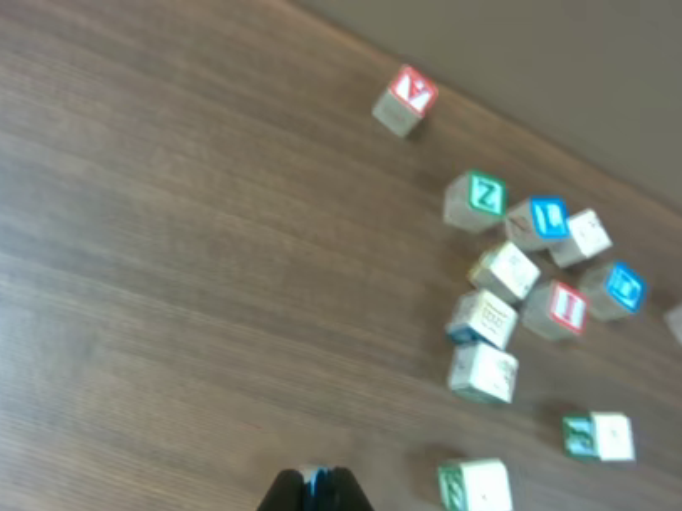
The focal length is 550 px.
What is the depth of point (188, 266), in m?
0.331
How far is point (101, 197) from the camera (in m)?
0.324
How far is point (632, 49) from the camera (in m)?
0.360
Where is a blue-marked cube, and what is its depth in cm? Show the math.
Position in the image: (610, 286)
Endpoints: (603, 266), (626, 316)
Apparent span = √((626 - 603)² + (316 - 266)²) = 55 px
True span ≈ 4.0 cm
Distance = focal length · true span / apparent span = 550 · 4.0 / 55 = 40.0 cm
